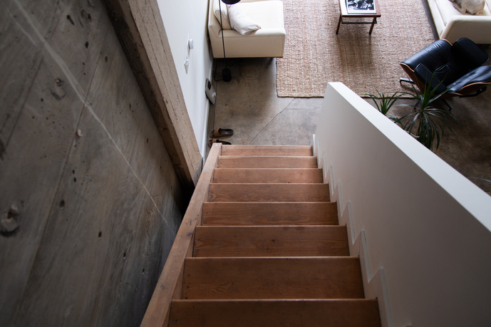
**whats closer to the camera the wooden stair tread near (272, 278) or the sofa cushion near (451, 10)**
the wooden stair tread

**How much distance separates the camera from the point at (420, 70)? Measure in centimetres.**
363.7 cm

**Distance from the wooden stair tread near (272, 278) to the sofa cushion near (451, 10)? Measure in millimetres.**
3858 mm

